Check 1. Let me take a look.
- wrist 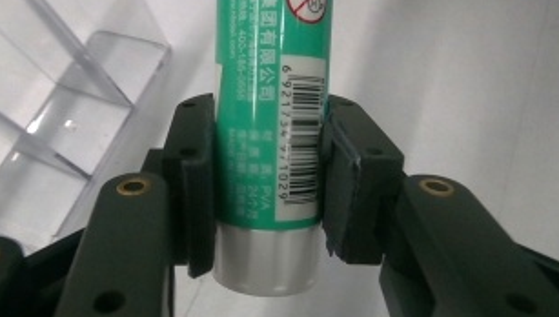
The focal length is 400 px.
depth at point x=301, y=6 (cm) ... 8.5
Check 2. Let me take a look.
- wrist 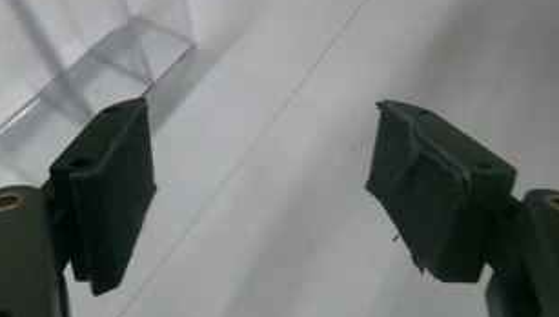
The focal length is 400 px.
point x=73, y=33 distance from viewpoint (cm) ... 15.8
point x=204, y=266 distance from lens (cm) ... 16.9
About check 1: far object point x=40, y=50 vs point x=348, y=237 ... point x=40, y=50
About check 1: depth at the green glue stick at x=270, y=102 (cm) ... 8.9
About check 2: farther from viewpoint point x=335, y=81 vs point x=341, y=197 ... point x=335, y=81
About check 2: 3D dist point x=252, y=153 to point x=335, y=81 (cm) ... 6.7
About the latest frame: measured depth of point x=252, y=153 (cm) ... 20.0
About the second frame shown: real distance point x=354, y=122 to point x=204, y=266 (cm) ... 10.5
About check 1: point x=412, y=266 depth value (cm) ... 7.7
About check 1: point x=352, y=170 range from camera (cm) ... 8.2
